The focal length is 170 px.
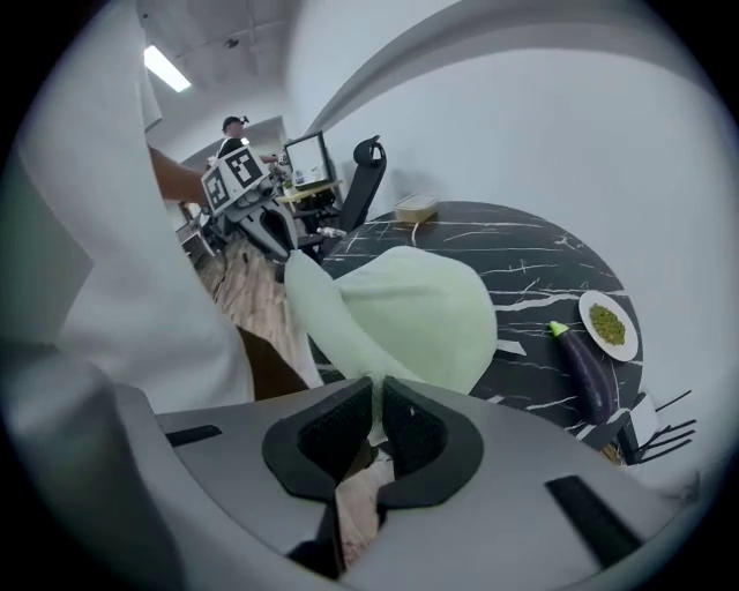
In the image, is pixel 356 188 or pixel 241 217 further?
pixel 356 188

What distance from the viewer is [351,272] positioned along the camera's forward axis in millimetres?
379

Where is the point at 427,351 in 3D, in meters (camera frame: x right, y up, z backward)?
(0.068, -0.076, -0.217)

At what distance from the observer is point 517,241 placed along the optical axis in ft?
1.227

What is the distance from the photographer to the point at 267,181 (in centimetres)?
23.0

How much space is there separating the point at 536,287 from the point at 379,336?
1.018 ft

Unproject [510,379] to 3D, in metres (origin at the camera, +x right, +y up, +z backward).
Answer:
(0.172, -0.109, -0.176)

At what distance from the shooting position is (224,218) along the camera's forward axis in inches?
7.93

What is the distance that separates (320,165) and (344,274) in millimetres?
1477

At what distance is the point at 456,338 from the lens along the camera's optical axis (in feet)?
0.720

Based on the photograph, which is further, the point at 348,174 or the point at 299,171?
the point at 348,174

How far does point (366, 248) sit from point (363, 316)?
23.4 cm

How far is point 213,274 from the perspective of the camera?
2.500 metres

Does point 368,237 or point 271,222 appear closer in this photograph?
point 271,222

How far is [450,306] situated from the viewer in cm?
25.6

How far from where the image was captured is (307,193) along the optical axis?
1.461 metres

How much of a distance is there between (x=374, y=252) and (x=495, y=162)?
0.674 metres

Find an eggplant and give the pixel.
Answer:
(583, 369)
